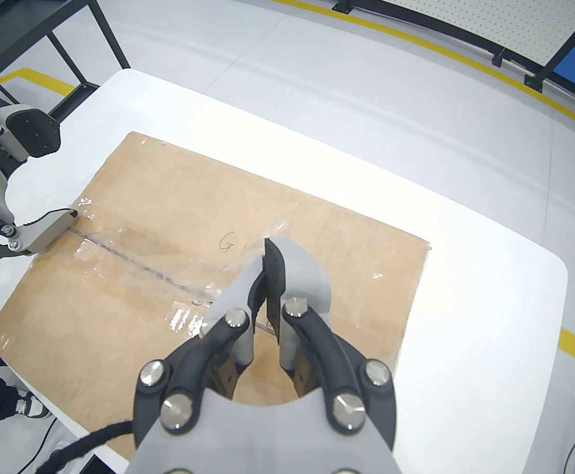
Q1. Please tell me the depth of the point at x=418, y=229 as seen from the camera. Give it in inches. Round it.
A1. 15 in

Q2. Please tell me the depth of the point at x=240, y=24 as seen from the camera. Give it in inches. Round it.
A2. 67 in

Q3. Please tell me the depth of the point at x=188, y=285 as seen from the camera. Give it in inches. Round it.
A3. 7 in

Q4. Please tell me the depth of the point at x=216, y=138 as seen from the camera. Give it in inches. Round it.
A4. 18 in

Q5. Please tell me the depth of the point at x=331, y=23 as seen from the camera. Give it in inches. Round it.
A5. 68 in

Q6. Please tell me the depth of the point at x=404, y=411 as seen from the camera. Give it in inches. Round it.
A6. 11 in

